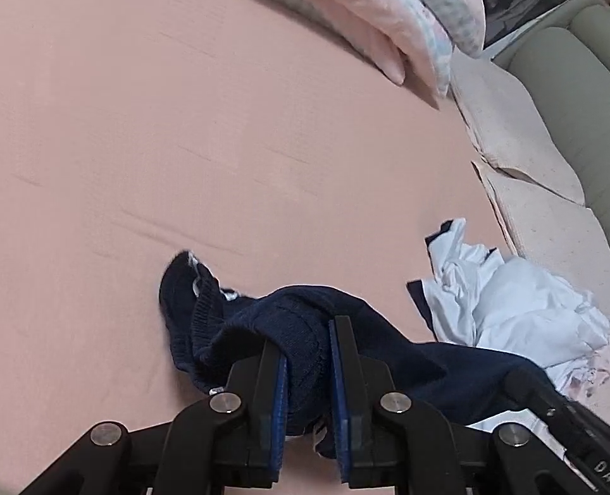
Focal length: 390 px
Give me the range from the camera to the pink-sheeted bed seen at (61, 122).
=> approximately 13.2 inches
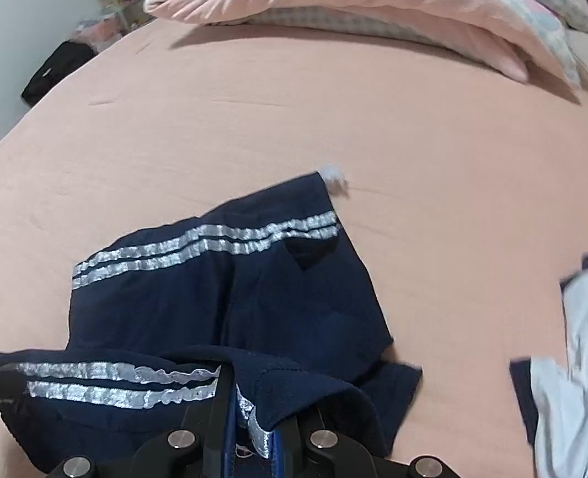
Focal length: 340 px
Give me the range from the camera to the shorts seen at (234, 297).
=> approximately 10.7 inches
